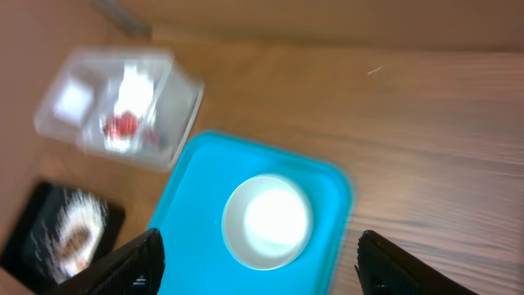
[request] With the gripper opened to 20 cm, will the white bowl fit between the fingers?
[A] No
[B] Yes
[reply] [B] Yes
[request] How far is the white bowl from where the picture was taken?
[A] 13.4 cm
[B] 22.6 cm
[C] 38.3 cm
[D] 7.9 cm
[reply] [C] 38.3 cm
